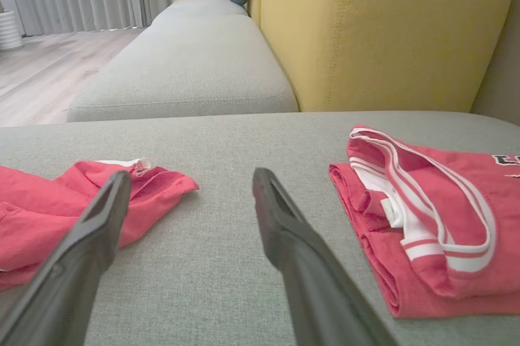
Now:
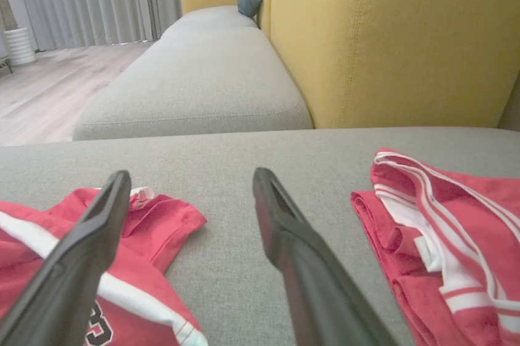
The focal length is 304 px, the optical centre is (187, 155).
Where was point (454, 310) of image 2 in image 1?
[412, 258]
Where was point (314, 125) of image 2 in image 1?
[300, 108]
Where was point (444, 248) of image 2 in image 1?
[406, 207]
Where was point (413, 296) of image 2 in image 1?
[378, 248]
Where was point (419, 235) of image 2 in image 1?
[385, 197]
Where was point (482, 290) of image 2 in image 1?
[436, 241]
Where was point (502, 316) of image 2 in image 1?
[449, 258]
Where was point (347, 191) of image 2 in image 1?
[326, 164]
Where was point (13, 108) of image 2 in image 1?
[2, 94]
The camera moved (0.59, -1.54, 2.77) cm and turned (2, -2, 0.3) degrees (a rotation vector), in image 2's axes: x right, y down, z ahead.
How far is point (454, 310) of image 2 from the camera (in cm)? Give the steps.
In image 1: (412, 258)
Lens distortion: too large to triangulate
Estimated depth ≈ 18.6 cm
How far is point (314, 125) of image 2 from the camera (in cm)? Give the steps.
In image 1: (300, 108)
Lens distortion: small
Without the rotation = (300, 108) rotated by (-2, 2, -0.3) degrees = (311, 118)
Shift in y = 118 - 125 = -7 px, too small to triangulate
Estimated depth ≈ 67.6 cm
